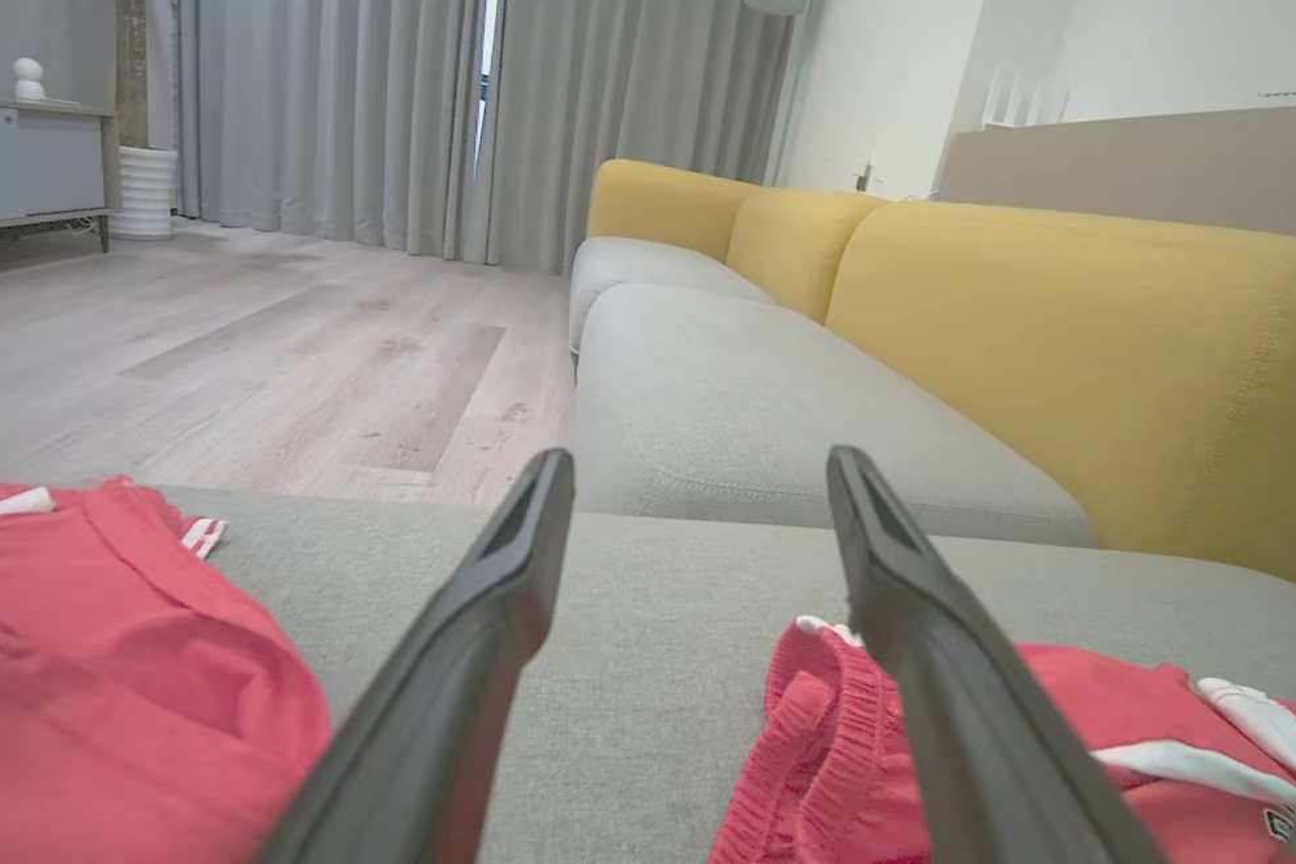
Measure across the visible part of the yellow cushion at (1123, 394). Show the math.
Real size: about 39.9 cm
Endpoints: (1095, 528), (1160, 223)
Size in the image = sqrt((1160 - 1095)^2 + (528 - 223)^2) = 312 px
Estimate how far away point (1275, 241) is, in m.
0.69
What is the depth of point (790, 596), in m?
0.37
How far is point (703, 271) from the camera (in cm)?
203.0
